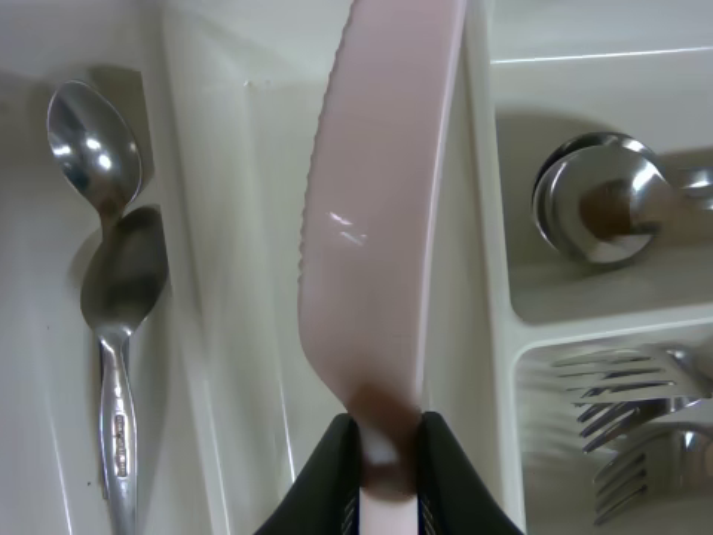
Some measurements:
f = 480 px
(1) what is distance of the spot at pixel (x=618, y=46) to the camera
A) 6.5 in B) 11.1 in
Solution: A) 6.5 in
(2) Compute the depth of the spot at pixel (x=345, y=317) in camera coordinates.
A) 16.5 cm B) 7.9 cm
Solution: B) 7.9 cm
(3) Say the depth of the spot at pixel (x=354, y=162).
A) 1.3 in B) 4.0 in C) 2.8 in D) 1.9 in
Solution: C) 2.8 in
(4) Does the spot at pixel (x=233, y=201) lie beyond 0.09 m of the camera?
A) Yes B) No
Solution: A) Yes
